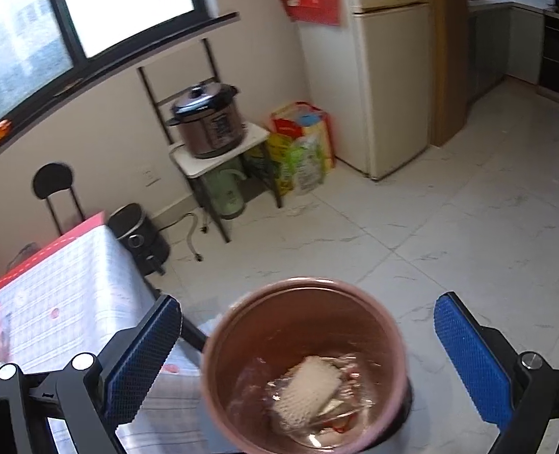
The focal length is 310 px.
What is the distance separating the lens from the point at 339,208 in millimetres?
1516

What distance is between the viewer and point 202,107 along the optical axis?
3.636ft

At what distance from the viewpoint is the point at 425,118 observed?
1493mm

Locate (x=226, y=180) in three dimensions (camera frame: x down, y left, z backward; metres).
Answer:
(-0.224, 0.260, -1.507)

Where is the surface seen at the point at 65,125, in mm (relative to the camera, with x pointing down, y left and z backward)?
(-440, 989, -1136)

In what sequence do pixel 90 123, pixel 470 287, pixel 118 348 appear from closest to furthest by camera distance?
1. pixel 118 348
2. pixel 470 287
3. pixel 90 123

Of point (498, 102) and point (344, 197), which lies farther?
point (498, 102)

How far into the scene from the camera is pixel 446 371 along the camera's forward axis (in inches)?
34.18

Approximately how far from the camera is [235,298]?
130.2 centimetres

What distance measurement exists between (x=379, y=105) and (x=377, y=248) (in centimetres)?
63.7

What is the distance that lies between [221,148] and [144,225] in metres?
0.54

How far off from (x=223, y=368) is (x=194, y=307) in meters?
0.97

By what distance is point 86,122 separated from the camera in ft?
3.92

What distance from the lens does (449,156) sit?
1588mm

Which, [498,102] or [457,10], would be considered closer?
[457,10]

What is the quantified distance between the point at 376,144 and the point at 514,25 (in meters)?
1.96

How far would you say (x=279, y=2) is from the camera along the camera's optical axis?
134.4cm
